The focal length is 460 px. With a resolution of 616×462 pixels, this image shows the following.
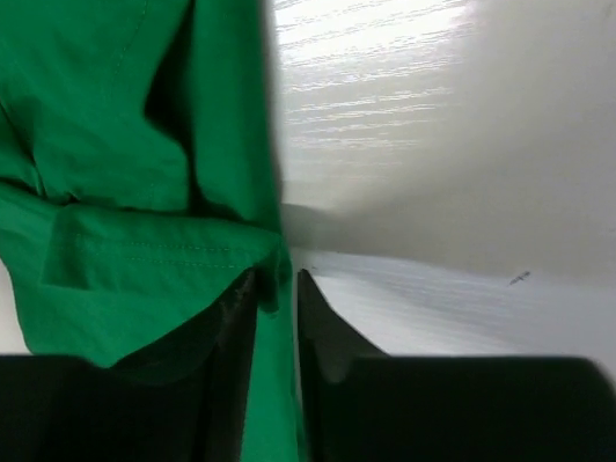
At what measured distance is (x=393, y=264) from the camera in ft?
0.478

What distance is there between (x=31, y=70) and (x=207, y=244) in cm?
10.3

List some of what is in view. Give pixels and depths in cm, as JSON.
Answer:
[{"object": "green shirt", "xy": [88, 119], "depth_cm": 16.9}]

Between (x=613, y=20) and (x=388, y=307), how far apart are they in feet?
0.333

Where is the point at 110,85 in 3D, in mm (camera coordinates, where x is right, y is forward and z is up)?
(-68, 152, 50)

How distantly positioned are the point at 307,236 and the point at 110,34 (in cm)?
9.3

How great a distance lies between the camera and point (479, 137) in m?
0.111

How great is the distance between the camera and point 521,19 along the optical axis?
9.3 centimetres

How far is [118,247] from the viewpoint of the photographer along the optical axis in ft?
0.599

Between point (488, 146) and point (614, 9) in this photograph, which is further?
point (488, 146)

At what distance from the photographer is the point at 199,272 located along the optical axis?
0.557 feet

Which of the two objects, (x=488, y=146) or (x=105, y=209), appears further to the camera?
(x=105, y=209)

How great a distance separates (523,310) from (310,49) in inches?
3.71

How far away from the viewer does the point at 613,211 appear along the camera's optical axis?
10.5 centimetres

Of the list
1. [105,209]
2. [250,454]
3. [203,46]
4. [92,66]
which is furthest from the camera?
[250,454]

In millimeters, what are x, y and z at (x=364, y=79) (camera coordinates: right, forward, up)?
(14, 117, 39)

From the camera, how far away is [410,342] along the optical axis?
0.161m

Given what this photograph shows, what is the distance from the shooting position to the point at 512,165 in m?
0.110
